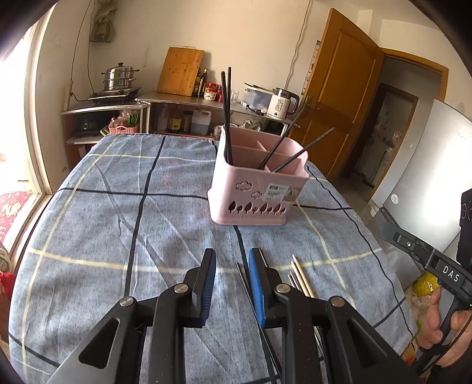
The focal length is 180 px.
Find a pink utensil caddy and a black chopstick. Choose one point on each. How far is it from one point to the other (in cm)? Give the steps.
Pink utensil caddy: pixel (244, 195), depth ≈ 28.1 cm
Black chopstick: pixel (228, 151), depth ≈ 24.0 cm
Gap in the image plane ≈ 6.3 cm
Depth gap = 28.1 − 24.0 = 4.1 cm
Straight-line distance = √(gap in the image plane² + depth gap²) = √(6.3² + 4.1²) = 7.5 cm
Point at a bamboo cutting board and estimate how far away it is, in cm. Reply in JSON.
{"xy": [182, 63], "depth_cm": 109.9}
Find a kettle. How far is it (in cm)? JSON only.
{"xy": [277, 110], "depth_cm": 115.5}
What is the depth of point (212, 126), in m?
1.513
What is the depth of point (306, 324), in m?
0.054
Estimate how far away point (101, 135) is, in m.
1.017
